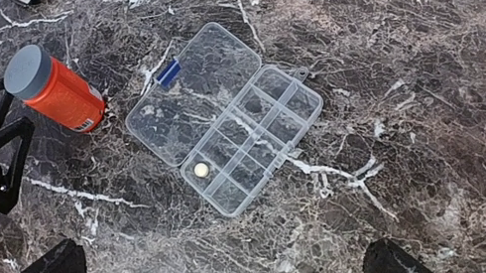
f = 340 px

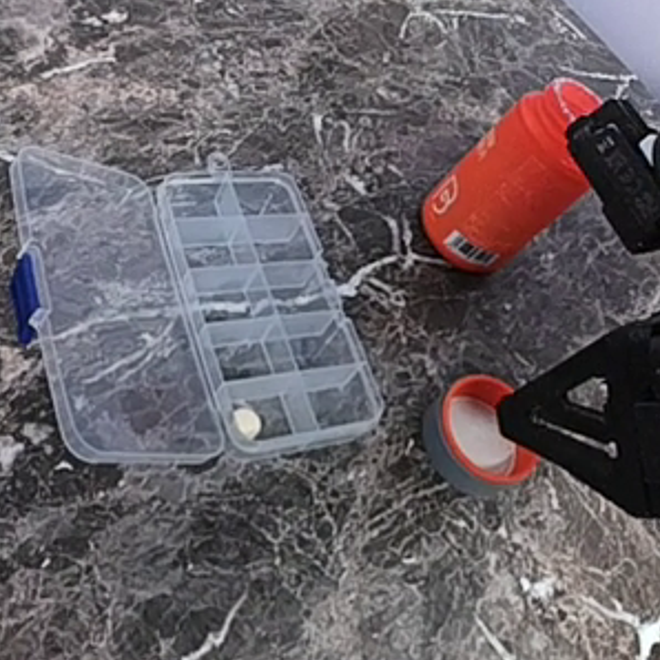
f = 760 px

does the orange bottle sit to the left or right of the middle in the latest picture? right
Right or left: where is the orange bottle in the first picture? left
